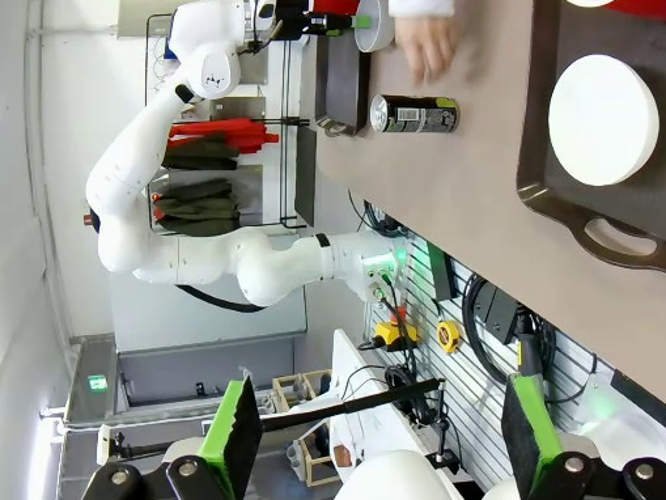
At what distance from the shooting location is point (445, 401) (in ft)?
3.31

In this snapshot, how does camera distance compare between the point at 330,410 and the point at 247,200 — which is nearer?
the point at 330,410

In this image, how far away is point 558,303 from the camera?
487 mm

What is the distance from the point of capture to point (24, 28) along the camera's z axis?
10.424 feet

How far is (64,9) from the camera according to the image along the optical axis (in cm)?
339.6

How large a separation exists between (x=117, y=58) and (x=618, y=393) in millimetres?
4309

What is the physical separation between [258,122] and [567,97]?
4.02m

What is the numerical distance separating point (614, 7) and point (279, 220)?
4310 mm

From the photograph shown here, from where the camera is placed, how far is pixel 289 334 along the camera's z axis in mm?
4582

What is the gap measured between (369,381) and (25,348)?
3486mm

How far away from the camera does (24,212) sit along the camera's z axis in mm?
3528

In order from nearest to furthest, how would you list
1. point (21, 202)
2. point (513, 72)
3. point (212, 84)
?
1. point (513, 72)
2. point (212, 84)
3. point (21, 202)

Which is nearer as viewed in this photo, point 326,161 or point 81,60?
point 326,161

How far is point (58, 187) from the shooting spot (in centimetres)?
395.3

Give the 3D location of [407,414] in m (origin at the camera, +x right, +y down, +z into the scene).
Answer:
(0.186, 0.419, 1.151)

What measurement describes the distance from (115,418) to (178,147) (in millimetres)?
2612

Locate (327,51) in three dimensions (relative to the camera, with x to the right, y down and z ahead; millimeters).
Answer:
(-18, -467, 1055)

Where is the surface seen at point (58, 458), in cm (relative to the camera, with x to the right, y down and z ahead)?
(-249.5, 182.8, 346.8)

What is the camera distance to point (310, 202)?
13.795 ft

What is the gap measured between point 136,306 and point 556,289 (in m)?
4.11

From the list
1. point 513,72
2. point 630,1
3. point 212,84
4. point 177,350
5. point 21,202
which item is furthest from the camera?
point 177,350

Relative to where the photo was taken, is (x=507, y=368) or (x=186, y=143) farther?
(x=186, y=143)

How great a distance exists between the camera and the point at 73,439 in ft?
12.06
